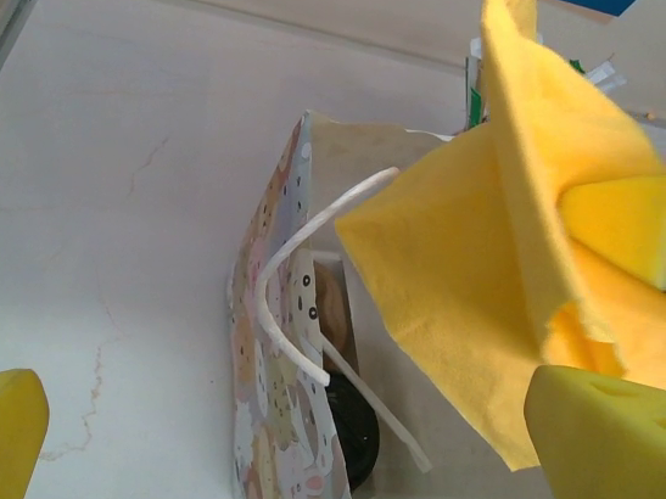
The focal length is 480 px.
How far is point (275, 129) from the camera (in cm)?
59.8
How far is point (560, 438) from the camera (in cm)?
8.4
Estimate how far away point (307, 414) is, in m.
0.219
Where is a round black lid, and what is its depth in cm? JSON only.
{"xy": [356, 441], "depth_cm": 35.6}
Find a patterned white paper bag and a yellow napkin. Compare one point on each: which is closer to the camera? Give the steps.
Patterned white paper bag: at (262, 410), depth ≈ 30.7 cm
Yellow napkin: at (496, 264), depth ≈ 18.1 cm
Compare the depths: 18.1 < 30.7
Closer: yellow napkin
